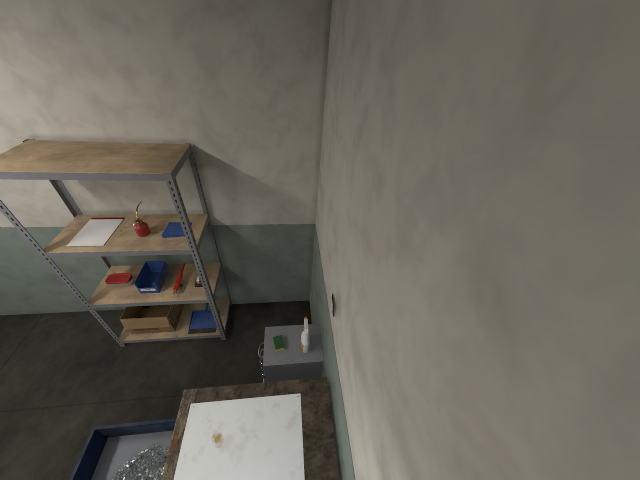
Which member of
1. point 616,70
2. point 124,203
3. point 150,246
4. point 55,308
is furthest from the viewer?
point 55,308

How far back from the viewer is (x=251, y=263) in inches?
93.54

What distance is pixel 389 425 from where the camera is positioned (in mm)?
639

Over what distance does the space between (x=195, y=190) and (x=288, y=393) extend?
1453mm

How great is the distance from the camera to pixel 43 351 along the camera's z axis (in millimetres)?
2250

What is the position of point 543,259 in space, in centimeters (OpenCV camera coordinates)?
(21.3, 1.9, 24.8)

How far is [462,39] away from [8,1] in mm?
1925

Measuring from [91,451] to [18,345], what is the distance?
1708 millimetres

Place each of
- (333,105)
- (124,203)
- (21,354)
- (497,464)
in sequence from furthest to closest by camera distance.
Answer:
(21,354) → (124,203) → (333,105) → (497,464)

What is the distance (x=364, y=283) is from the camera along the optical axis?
0.82 metres

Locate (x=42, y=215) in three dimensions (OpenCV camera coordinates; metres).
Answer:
(-1.963, -0.173, 1.842)

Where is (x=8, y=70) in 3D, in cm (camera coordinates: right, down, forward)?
(-156.0, -84.9, 130.4)

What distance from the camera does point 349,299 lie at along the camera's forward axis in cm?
102.7

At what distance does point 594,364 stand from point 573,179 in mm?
152

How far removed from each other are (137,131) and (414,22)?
65.86 inches

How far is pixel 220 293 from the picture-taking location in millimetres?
2605

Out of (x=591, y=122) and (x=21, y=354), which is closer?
(x=591, y=122)

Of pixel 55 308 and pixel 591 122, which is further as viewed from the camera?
pixel 55 308

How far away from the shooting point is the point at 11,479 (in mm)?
1654

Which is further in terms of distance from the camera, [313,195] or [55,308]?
[55,308]

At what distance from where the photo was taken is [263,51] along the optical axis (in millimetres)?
1365

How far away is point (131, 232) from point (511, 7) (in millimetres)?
2100

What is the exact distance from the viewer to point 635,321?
0.601 feet
